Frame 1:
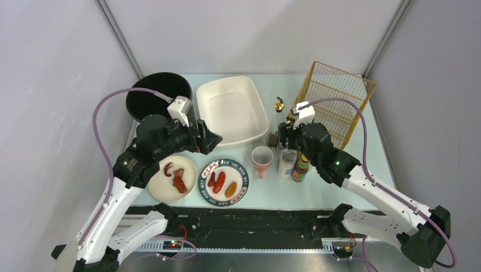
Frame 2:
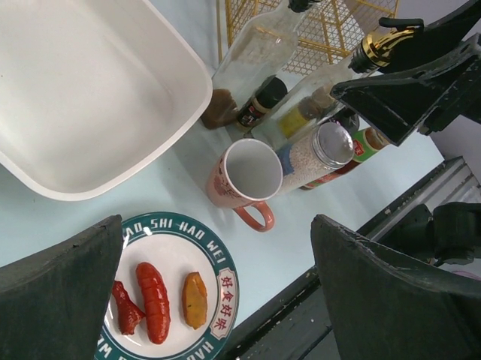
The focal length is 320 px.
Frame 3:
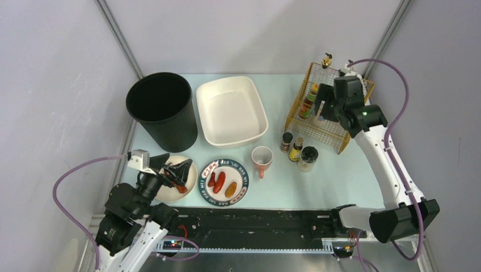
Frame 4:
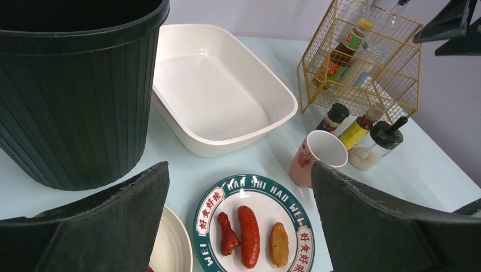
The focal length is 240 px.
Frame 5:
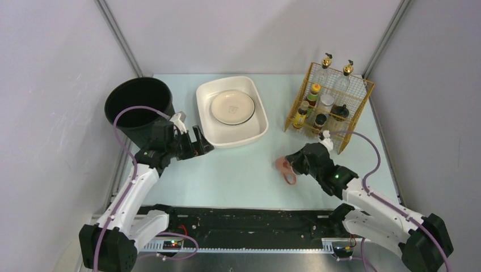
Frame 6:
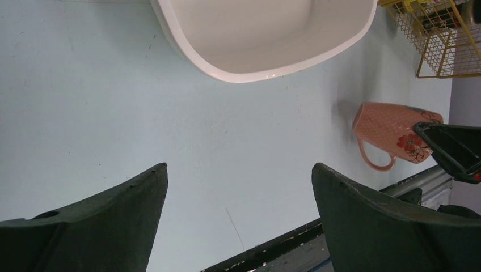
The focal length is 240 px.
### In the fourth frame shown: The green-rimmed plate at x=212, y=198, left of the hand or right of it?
left

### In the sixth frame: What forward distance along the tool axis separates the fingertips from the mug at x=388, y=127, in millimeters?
158 millimeters

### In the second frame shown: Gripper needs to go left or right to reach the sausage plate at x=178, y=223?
left

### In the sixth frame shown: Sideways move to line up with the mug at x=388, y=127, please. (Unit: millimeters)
right: 218 millimeters

